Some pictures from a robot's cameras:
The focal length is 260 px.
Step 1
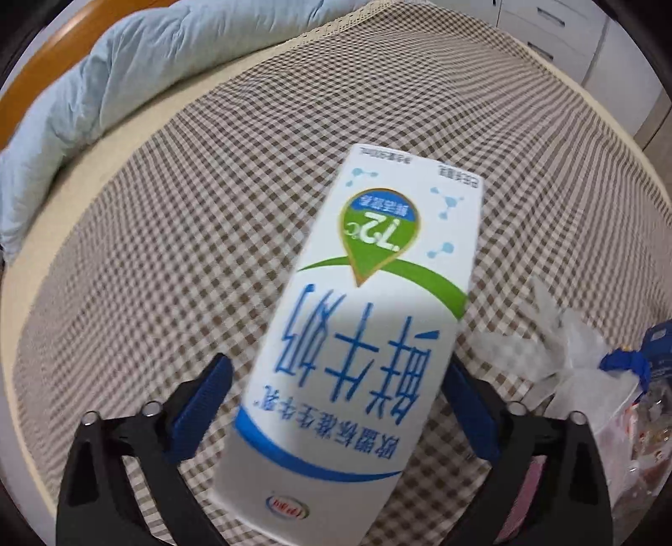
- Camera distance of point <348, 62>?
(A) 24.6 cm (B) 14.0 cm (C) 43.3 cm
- (A) 24.6 cm
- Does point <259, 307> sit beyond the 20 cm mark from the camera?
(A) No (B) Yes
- (A) No
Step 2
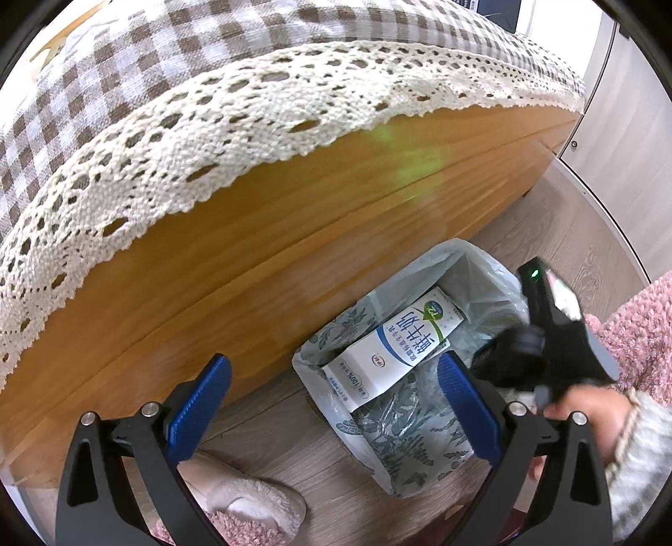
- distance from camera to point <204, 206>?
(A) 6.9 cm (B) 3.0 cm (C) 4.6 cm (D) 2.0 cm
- (A) 6.9 cm
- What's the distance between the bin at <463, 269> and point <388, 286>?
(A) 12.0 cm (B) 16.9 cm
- (A) 12.0 cm
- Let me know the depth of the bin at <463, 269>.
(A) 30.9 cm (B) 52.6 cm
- (A) 30.9 cm
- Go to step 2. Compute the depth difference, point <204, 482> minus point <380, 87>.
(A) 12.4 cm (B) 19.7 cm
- (B) 19.7 cm
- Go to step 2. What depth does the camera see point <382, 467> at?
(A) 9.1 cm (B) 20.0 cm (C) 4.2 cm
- (B) 20.0 cm
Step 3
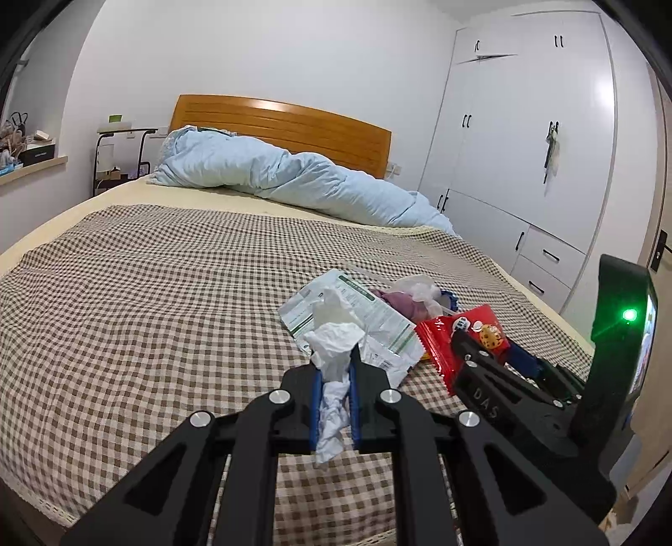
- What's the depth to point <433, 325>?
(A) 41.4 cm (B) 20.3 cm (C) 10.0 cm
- (B) 20.3 cm
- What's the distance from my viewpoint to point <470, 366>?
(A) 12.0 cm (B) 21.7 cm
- (A) 12.0 cm
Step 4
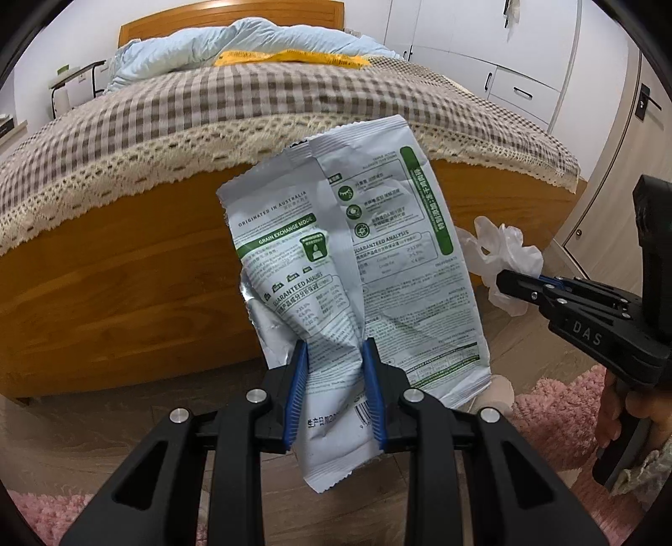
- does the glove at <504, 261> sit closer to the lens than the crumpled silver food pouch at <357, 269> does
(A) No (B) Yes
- (A) No
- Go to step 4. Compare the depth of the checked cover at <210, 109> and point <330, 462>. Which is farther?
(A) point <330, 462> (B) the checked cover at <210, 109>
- (B) the checked cover at <210, 109>
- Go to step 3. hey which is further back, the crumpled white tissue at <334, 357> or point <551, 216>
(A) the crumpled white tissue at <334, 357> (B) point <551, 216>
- (B) point <551, 216>
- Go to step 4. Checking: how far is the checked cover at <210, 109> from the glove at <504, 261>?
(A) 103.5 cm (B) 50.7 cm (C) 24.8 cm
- (C) 24.8 cm
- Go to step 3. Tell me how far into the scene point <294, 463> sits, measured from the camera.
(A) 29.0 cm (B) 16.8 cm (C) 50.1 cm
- (B) 16.8 cm
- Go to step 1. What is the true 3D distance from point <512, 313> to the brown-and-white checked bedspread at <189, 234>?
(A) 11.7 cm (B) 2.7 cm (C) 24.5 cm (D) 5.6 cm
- (C) 24.5 cm
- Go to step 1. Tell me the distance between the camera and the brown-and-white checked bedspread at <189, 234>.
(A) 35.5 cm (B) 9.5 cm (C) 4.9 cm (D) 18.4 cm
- (D) 18.4 cm
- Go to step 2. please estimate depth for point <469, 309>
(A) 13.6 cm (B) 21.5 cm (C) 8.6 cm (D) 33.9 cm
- (D) 33.9 cm
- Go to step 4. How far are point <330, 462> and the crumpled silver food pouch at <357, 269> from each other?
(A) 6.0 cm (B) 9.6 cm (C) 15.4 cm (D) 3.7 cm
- (B) 9.6 cm
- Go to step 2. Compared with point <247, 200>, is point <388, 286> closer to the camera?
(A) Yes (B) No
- (B) No
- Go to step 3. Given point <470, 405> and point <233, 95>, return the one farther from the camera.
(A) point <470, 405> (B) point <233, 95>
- (B) point <233, 95>
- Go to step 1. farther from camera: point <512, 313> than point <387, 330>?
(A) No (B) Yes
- (B) Yes
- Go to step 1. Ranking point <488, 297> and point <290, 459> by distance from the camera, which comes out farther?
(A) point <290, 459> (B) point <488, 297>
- (B) point <488, 297>
